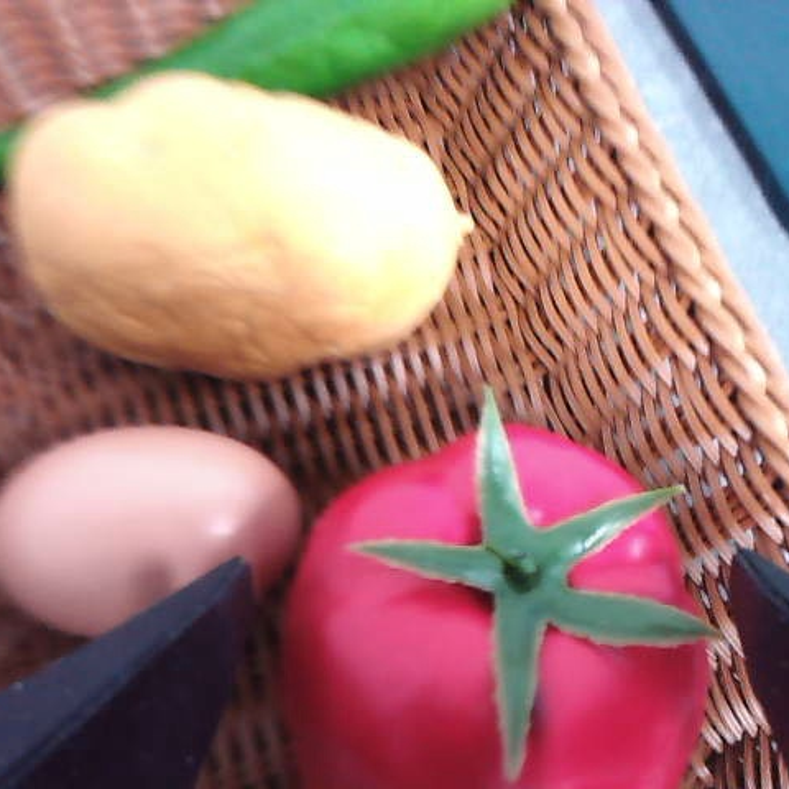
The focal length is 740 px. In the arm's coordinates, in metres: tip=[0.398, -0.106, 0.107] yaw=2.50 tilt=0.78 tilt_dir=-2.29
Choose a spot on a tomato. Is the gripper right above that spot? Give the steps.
Tomato: pixel (495, 655)
Going straight down, the gripper lands at: (500, 574)
Error right in the picture ~ -0.001 m
Error up in the picture ~ -0.013 m
Picture right, in the arm's axes = (cos(yaw), sin(yaw)) = (cos(2.50), sin(2.50)) = (-0.801, 0.598)
Picture up, in the arm's axes = (-sin(yaw), cos(yaw)) = (-0.598, -0.801)
Move = error right * picture right + error up * picture up = -0.001 * (-0.801, 0.598) + (-0.013) * (-0.598, -0.801) = (0.009, 0.010) m
New position = tip + move = (0.398, -0.106) + (0.009, 0.010) = (0.407, -0.096) m
Distance to move = sqrt(0.009**2 + 0.010**2) = 0.013 m
Lined up (within 0.02 m)? 0.013 < 0.02, so yes
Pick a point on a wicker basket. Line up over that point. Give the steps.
Wicker basket: pixel (663, 314)
Going straight down, the gripper lands at: (500, 574)
Error right in the picture ~ 0.040 m
Error up in the picture ~ 0.064 m
Picture right, in the arm's axes = (cos(yaw), sin(yaw)) = (cos(2.50), sin(2.50)) = (-0.801, 0.598)
Picture up, in the arm's axes = (-sin(yaw), cos(yaw)) = (-0.598, -0.801)
Move = error right * picture right + error up * picture up = 0.040 * (-0.801, 0.598) + 0.064 * (-0.598, -0.801) = (-0.070, -0.027) m
New position = tip + move = (0.398, -0.106) + (-0.070, -0.027) = (0.328, -0.133) m
Distance to move = sqrt((-0.070)**2 + (-0.027)**2) = 0.075 m
Lined up to begin with (within 0.02 m)? 0.075 >= 0.02, so no
